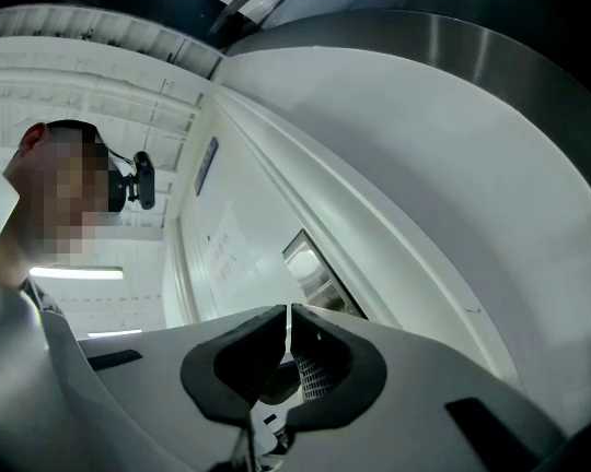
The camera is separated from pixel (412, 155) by 6.4 inches.
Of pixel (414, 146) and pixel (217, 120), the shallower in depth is pixel (414, 146).
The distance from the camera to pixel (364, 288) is 7.5 inches.
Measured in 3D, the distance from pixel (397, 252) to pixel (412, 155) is 4.6 inches.
